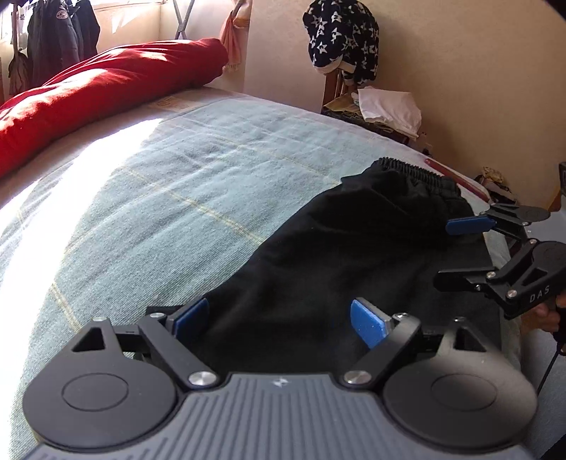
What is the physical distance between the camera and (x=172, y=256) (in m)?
0.205

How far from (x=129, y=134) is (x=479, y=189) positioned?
27.92 inches

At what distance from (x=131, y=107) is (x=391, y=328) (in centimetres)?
63.9

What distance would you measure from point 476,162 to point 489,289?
1.447 metres

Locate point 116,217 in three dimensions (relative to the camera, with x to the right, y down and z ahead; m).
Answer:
(-0.168, -0.022, 0.233)

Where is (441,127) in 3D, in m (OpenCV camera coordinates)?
(0.873, -0.601, 1.141)

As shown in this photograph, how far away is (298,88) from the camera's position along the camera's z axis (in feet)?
4.589

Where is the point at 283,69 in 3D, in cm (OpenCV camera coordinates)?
(2.1, -104.6, 138.4)

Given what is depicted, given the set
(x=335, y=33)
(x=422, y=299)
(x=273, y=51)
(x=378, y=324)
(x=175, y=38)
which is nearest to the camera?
(x=378, y=324)

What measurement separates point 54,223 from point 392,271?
1.165 ft

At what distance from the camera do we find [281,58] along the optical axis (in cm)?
135.0

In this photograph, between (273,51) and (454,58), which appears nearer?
(454,58)

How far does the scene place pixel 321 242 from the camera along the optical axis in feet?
0.693

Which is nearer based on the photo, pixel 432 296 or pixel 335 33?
pixel 432 296

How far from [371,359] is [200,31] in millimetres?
2372

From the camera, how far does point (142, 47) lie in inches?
20.41

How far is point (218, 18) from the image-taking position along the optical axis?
1.412 meters

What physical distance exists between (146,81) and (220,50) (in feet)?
0.972

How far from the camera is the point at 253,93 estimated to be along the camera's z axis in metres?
1.635

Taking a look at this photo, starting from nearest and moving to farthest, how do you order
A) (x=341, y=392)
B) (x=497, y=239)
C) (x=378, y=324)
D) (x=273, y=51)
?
1. (x=341, y=392)
2. (x=378, y=324)
3. (x=497, y=239)
4. (x=273, y=51)

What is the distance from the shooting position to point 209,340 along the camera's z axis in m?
0.152

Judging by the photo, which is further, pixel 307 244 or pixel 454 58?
pixel 454 58

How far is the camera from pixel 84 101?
36.5 cm
